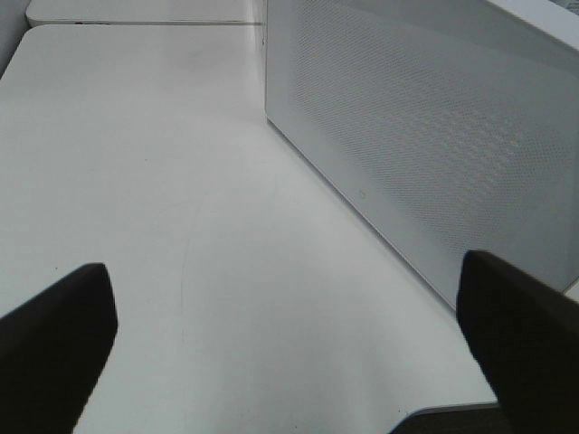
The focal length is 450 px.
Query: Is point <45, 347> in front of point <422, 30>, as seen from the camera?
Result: Yep.
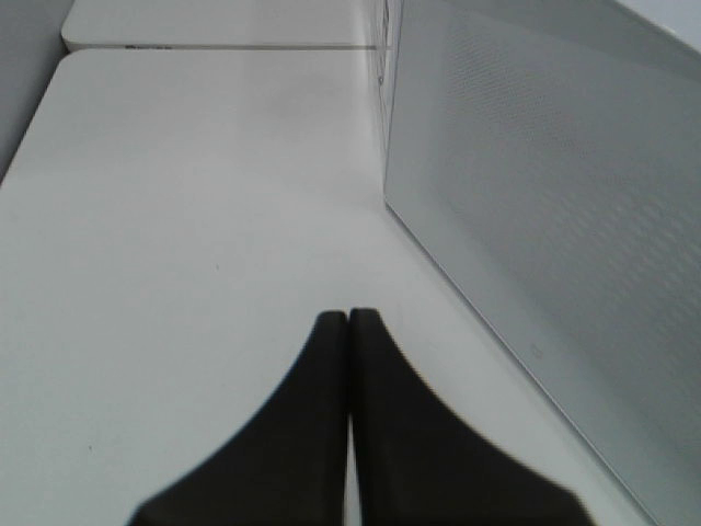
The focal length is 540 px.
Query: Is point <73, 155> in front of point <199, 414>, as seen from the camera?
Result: Nope.
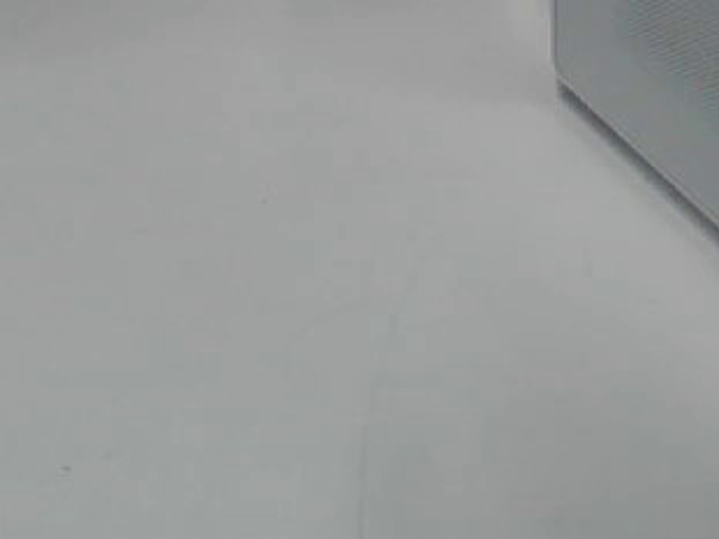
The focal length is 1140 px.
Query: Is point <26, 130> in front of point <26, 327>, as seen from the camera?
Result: Nope.
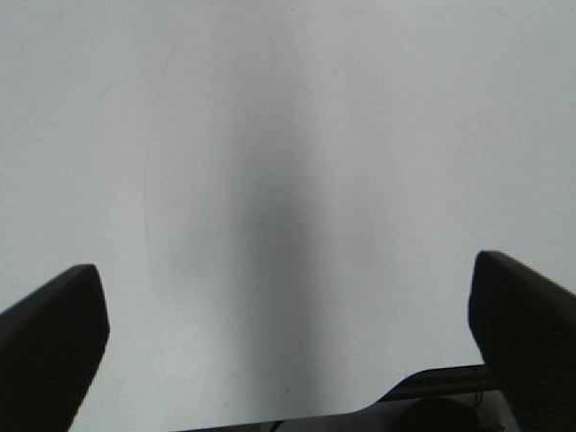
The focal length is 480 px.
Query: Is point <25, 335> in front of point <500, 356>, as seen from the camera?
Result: Yep.
